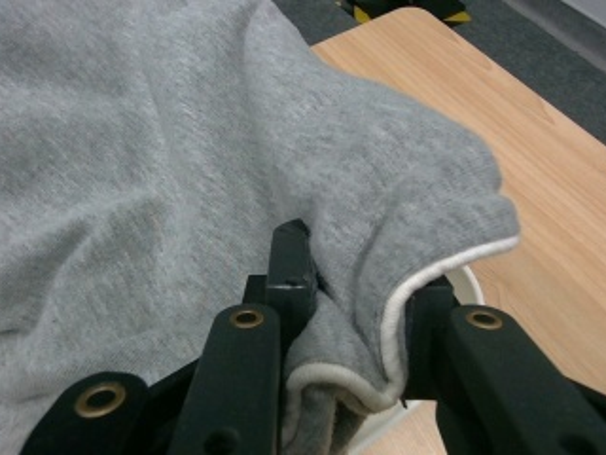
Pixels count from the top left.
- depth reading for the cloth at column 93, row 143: 14.7 cm
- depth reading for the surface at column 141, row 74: 15.9 cm
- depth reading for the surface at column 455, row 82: 40.3 cm
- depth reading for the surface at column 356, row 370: 7.4 cm
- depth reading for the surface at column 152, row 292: 13.5 cm
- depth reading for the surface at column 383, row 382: 7.7 cm
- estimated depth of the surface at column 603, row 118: 115.8 cm
